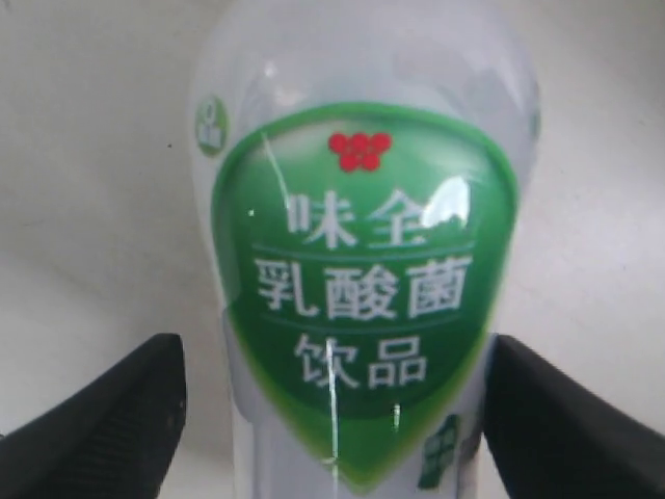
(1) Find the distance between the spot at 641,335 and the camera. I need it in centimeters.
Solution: Roughly 16.1 centimeters.
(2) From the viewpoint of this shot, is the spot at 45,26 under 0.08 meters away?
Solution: No.
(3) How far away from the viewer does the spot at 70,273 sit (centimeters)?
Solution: Roughly 13.6 centimeters.
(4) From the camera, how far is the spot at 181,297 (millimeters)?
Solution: Roughly 142 millimeters.
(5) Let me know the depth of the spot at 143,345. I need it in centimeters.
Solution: Roughly 10.5 centimeters.
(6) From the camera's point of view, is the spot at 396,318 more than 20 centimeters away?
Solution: No.
